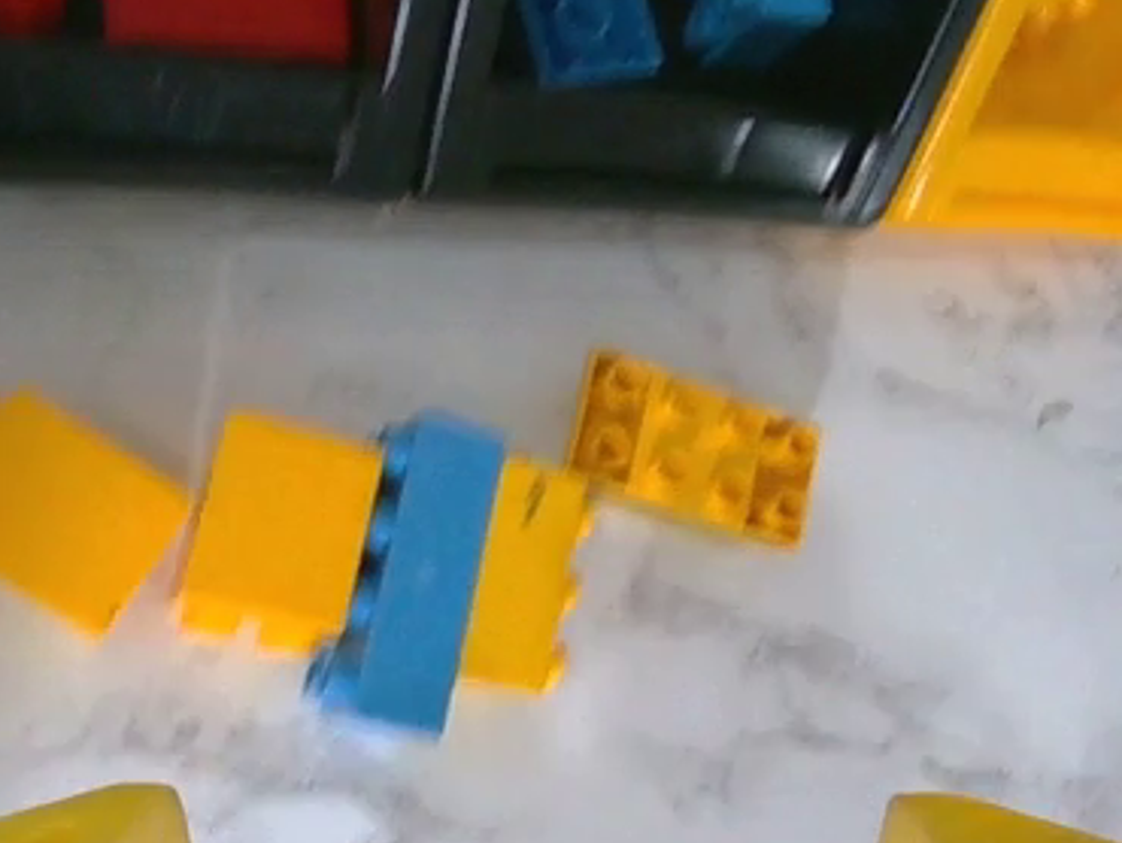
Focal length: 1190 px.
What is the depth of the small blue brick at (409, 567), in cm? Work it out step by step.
True span ≈ 6.2 cm
Edge pixels: (372, 716), (447, 416)
Span in pixels = √((447 − 372)² + (716 − 416)²) = 309 px
Depth = focal length × true span / span in pixels = 1190 × 6.2 / 309 = 23.9 cm
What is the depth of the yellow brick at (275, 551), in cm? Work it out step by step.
True span ≈ 4.0 cm
Edge pixels: (254, 632), (308, 433)
Span in pixels = √((308 − 254)² + (632 − 433)²) = 206 px
Depth = focal length × true span / span in pixels = 1190 × 4.0 / 206 = 23.1 cm
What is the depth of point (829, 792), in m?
0.30
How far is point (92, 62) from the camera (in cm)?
21.6
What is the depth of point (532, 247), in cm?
29.2
